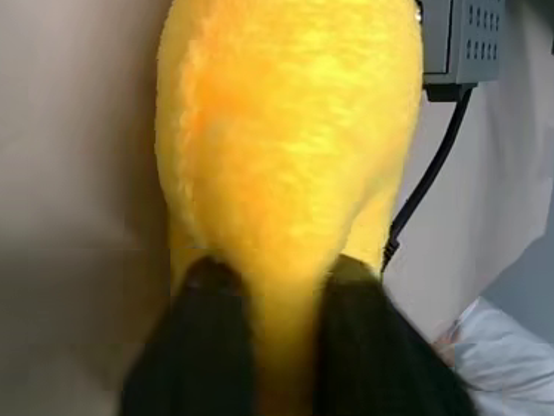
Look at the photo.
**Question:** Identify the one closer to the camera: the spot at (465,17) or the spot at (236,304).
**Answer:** The spot at (236,304)

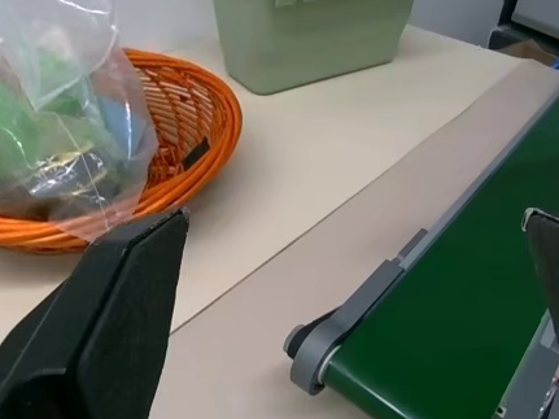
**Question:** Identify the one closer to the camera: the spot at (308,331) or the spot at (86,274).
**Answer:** The spot at (86,274)

